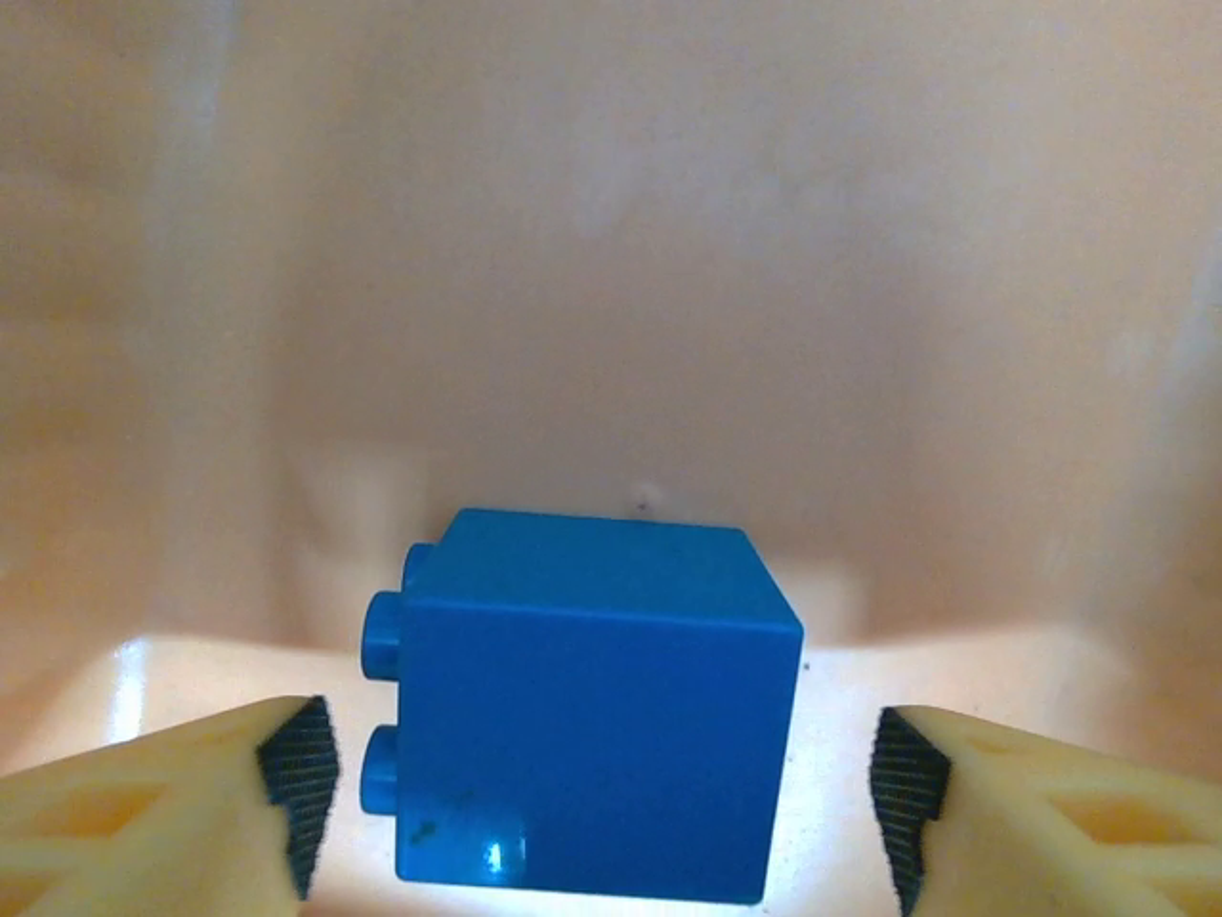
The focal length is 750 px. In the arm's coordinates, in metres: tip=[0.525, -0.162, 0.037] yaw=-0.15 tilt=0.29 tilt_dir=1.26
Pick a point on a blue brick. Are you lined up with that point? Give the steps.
Blue brick: pixel (594, 709)
Spot straight below the gripper: (604, 739)
Offset right in the image ≈ -0.002 m
Offset up in the image ≈ 0.014 m
Image right, in the arm's axes = (cos(yaw), sin(yaw)) = (cos(-0.15), sin(-0.15)) = (0.989, -0.149)
Image up, in the arm's axes = (-sin(yaw), cos(yaw)) = (0.149, 0.989)
Move = offset right × image right + offset up × image up = -0.002 × (0.989, -0.149) + 0.014 × (0.149, 0.989) = (0.000, 0.014) m
Goal = tip + move = (0.525, -0.162) + (0.000, 0.014) = (0.525, -0.148) m
Length of the move = √(0.000² + 0.014²) = 0.014 m
Lined up (within 0.02 m)? 0.014 < 0.02, so yes
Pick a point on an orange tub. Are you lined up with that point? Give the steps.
Orange tub: pixel (611, 287)
Spot straight below the gripper: (604, 739)
Offset right in the image ≈ 0.002 m
Offset up in the image ≈ 0.056 m
Image right, in the arm's axes = (cos(yaw), sin(yaw)) = (cos(-0.15), sin(-0.15)) = (0.989, -0.149)
Image up, in the arm's axes = (-sin(yaw), cos(yaw)) = (0.149, 0.989)
Move = offset right × image right + offset up × image up = 0.002 × (0.989, -0.149) + 0.056 × (0.149, 0.989) = (0.010, 0.055) m
Goal = tip + move = (0.525, -0.162) + (0.010, 0.055) = (0.535, -0.107) m
Length of the move = √(0.010² + 0.055²) = 0.056 m
Lined up (within 0.02 m)? 0.056 ≥ 0.02, so no
